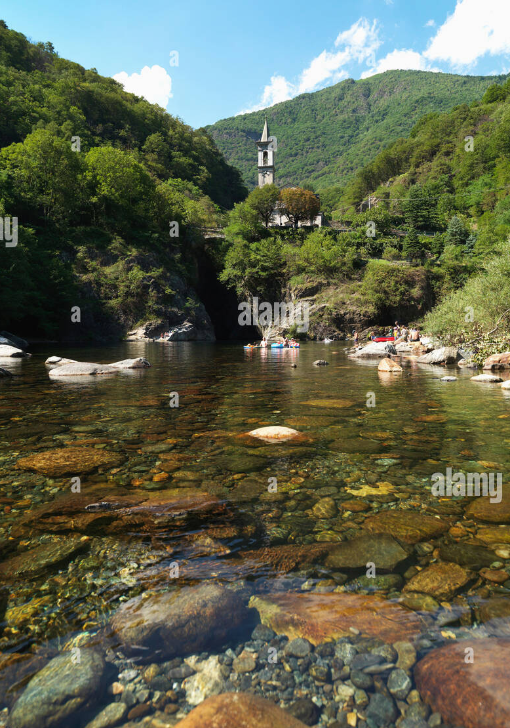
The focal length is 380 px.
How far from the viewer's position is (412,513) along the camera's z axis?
4.53 m

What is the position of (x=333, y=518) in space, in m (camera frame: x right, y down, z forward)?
(0.91, 1.77, 4.50)

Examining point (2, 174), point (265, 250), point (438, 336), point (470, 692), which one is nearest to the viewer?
point (470, 692)

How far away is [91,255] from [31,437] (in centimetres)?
5095

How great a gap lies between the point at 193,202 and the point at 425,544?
7464 cm

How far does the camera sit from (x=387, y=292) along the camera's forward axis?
56487 millimetres

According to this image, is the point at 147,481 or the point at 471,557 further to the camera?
the point at 147,481

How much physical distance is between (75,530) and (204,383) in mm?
11112

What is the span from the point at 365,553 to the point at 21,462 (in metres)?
5.41

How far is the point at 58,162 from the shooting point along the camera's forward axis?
52.4 metres

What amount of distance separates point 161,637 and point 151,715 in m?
0.59

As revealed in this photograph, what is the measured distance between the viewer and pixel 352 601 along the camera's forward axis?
10.2 ft

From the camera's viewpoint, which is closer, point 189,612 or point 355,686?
point 355,686

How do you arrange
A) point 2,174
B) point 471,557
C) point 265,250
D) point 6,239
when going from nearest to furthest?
point 471,557 → point 6,239 → point 2,174 → point 265,250

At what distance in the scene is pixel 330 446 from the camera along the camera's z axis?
23.6ft

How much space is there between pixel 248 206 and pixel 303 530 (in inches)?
3161

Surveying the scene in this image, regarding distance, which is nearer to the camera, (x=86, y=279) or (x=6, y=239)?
(x=6, y=239)

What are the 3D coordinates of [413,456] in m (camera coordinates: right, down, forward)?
(2.72, 1.57, 6.54)

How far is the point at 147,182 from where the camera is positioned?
204ft

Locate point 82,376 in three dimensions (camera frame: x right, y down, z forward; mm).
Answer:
(-7400, 473, 16993)

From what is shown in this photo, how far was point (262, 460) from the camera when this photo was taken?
642 cm

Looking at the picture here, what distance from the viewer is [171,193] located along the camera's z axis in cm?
6651

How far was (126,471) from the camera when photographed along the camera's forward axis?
19.7 ft
